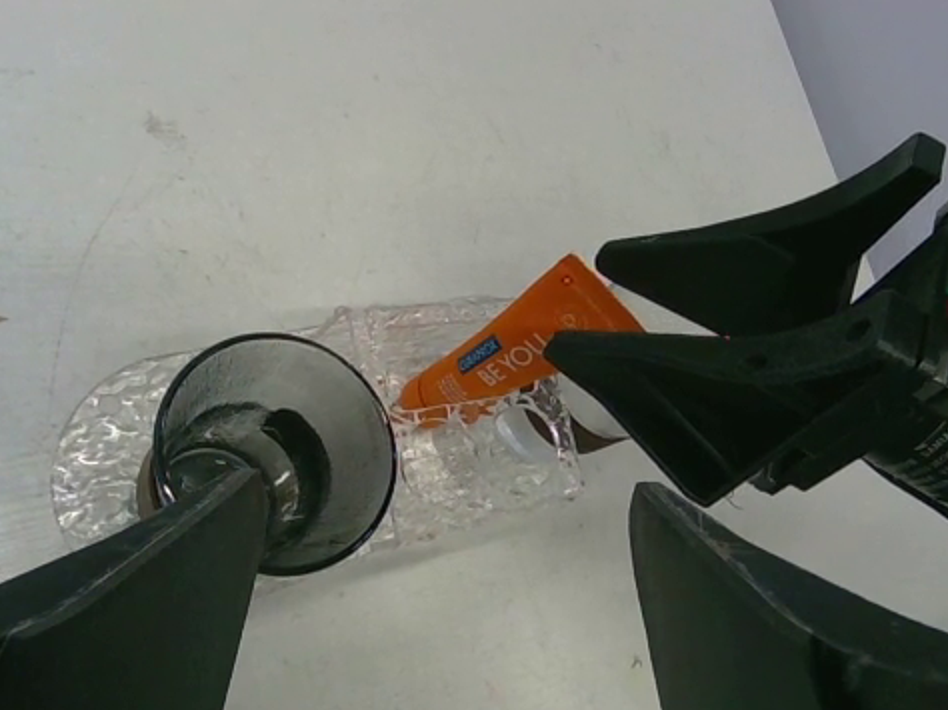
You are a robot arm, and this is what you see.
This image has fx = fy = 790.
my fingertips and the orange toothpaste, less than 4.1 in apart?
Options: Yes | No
No
